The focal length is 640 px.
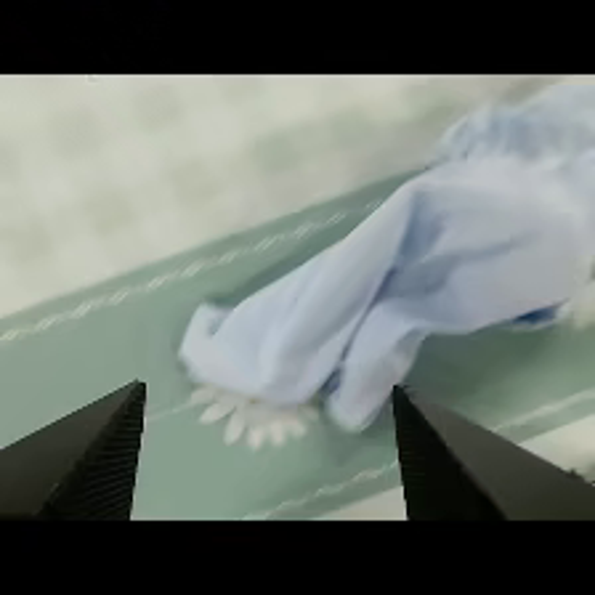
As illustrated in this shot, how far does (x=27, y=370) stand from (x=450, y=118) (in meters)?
0.44

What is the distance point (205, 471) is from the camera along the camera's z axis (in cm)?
54.1

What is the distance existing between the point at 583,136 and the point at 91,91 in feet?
1.46

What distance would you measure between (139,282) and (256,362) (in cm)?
12.3

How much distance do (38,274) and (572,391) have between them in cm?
47.4

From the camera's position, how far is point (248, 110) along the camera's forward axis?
1.884 feet

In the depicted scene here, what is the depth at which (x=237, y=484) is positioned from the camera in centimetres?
54.0

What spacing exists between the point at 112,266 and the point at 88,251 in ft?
0.08

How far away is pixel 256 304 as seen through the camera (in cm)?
54.7

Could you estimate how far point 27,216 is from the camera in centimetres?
55.9

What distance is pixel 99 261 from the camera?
0.55 m

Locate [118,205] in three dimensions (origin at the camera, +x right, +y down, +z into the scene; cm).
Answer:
(-13.9, -9.0, 56.0)

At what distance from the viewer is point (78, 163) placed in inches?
22.21

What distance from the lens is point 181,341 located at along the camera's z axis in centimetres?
55.1

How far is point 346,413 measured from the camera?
0.55 metres

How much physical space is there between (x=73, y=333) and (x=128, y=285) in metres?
0.06

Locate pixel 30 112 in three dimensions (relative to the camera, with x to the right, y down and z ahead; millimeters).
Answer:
(-220, -174, 570)

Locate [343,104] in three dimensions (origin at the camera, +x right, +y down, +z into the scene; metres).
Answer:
(0.060, -0.184, 0.578)
